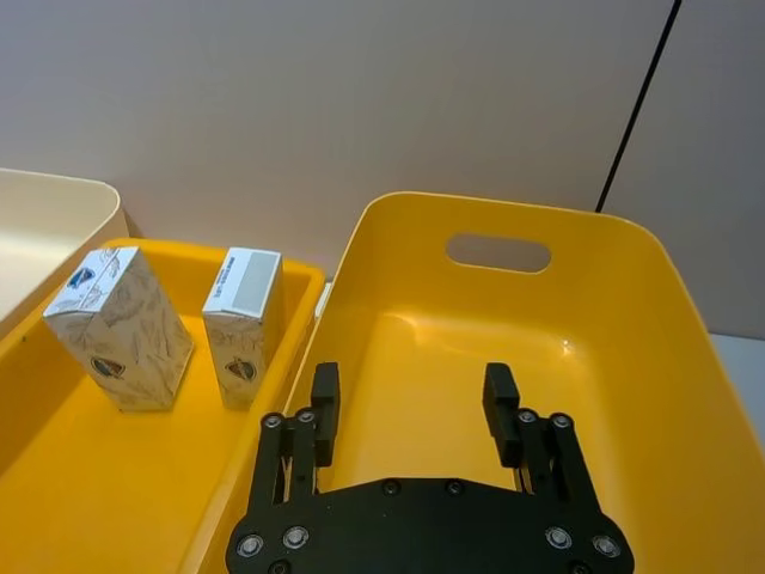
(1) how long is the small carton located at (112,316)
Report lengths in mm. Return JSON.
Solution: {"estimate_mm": 104}
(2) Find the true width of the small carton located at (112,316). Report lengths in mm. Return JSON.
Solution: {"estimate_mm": 68}
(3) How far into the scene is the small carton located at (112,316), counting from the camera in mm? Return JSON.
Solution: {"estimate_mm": 272}
